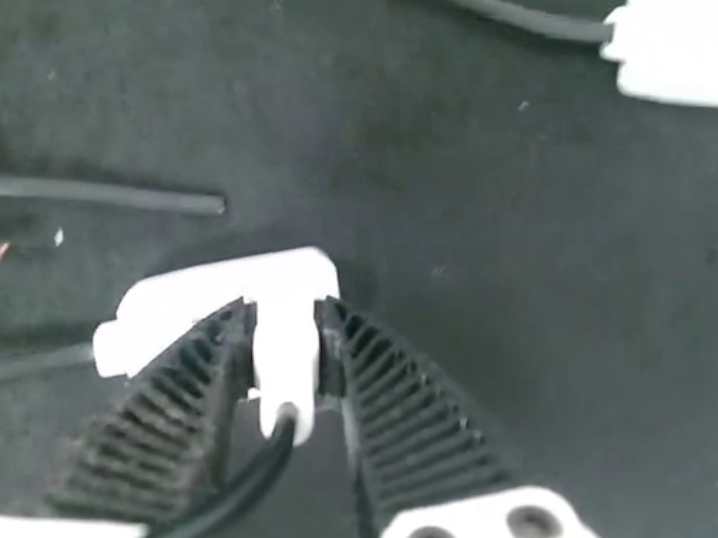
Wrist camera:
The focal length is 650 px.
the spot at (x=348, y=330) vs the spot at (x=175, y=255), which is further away Probably the spot at (x=175, y=255).
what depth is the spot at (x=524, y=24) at It's roughly 0.162 m from the lens.
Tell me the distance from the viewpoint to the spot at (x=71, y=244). Approximately 0.149 m.
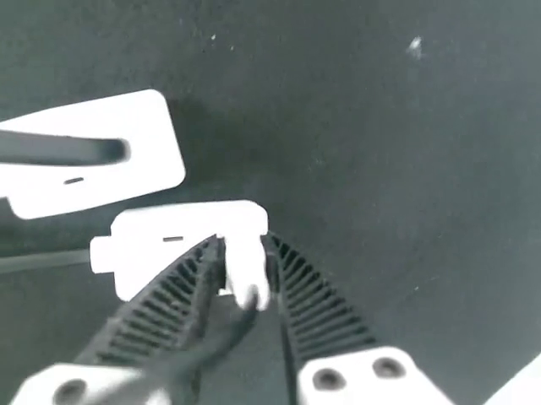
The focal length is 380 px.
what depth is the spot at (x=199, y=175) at It's roughly 0.139 m from the lens.
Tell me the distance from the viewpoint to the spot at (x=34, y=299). Approximately 0.130 m.
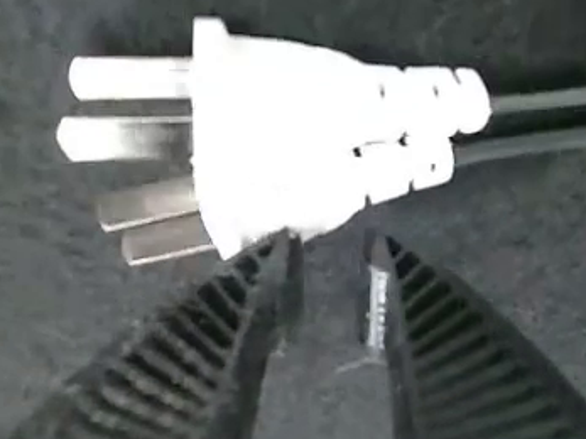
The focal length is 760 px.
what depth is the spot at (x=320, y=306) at It's roughly 0.149 m from the lens.
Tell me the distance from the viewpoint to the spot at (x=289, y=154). Approximately 0.112 m.
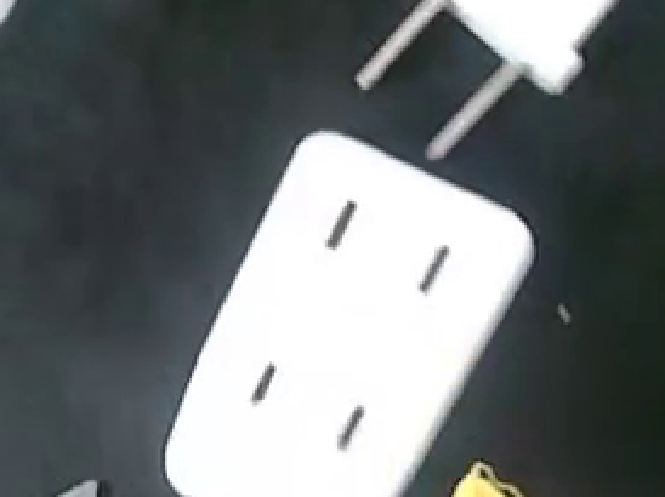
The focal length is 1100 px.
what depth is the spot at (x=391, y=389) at It's roughly 0.148 m from the lens.
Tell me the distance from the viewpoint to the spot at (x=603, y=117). Approximately 0.156 m.
